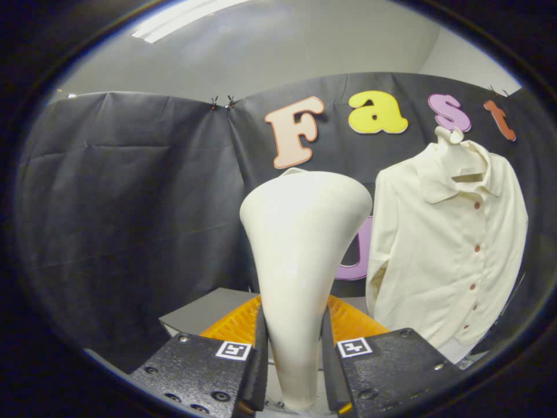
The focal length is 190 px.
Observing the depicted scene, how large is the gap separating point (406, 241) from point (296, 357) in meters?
0.30

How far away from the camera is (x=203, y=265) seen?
2.092 ft

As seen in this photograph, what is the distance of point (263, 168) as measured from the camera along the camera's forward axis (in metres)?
0.76

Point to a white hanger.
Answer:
(451, 142)

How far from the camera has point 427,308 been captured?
0.777 feet

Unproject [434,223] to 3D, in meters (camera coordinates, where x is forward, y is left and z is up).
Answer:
(0.258, -0.281, -0.028)

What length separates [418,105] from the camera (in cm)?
49.3

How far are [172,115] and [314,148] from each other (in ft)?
2.00

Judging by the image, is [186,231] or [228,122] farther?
[228,122]

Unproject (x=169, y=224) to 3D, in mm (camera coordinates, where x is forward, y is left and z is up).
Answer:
(584, 381, -59)

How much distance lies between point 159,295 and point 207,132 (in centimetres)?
77.0

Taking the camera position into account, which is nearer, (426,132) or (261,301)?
(261,301)

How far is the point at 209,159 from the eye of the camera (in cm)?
72.7

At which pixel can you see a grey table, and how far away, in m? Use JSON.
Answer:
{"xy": [205, 313], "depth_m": 0.429}

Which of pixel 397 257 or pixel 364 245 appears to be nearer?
pixel 397 257

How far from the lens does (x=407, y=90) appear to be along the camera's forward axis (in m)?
0.51

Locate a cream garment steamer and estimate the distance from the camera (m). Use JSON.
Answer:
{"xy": [301, 255], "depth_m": 0.111}

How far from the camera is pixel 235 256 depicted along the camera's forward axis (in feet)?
2.35

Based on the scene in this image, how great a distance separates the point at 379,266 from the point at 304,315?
276 mm

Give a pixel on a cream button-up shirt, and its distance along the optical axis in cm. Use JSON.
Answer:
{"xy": [445, 243], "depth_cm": 24.3}

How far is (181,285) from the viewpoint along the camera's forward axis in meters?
0.57
